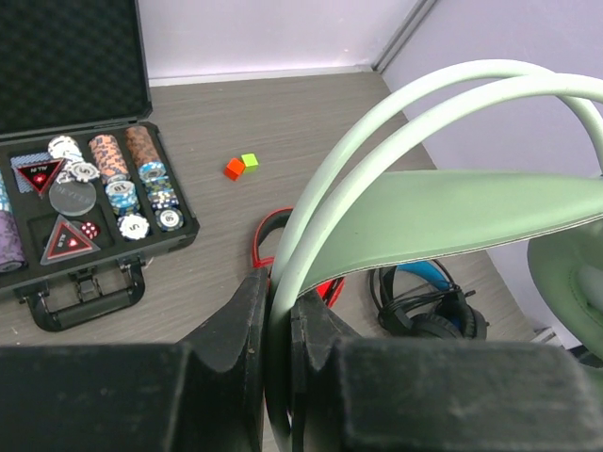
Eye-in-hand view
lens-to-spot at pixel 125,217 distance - 22 inches
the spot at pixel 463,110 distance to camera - 4 inches
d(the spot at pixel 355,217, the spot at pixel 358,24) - 35 inches
